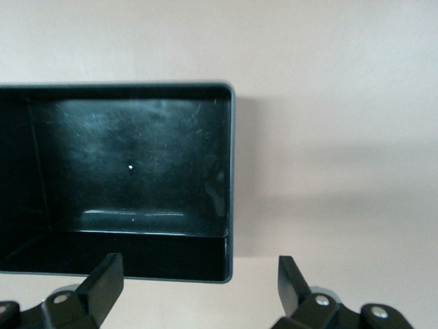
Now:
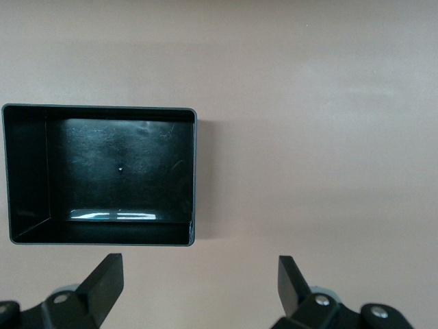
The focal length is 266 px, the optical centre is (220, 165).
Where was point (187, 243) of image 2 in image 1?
[222, 279]
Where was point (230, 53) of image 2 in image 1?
out of view
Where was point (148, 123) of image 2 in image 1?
[164, 104]
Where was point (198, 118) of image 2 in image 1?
[237, 93]
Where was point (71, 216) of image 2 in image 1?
[74, 227]
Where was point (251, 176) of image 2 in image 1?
[310, 176]
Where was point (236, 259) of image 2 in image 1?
hidden
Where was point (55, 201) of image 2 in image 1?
[53, 207]
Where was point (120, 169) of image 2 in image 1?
[130, 168]
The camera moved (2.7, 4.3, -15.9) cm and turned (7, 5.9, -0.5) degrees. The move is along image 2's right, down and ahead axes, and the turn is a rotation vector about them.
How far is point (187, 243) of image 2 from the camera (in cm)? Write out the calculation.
Match in image 1: (222, 279)
Lens distortion: small
Corrected for the turn = (222, 279) rotated by (-7, -5.9, 0.5) degrees = (193, 320)
Disparity in y = 320 - 243 = 77 px
Pixels from centre = 320 - 165 = 155 px
Depth = (focal length * move down - pixels from centre * move ahead) / disparity = (266 * 4.3 - 155 * (-15.9)) / 77 = (1143.8 - (-2464.5)) / 77 = 3608.3 / 77 = 46.9 cm
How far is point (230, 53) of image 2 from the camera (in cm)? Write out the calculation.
Match in image 1: out of view, so can't triangulate
Estimated depth ≈ 53.7 cm
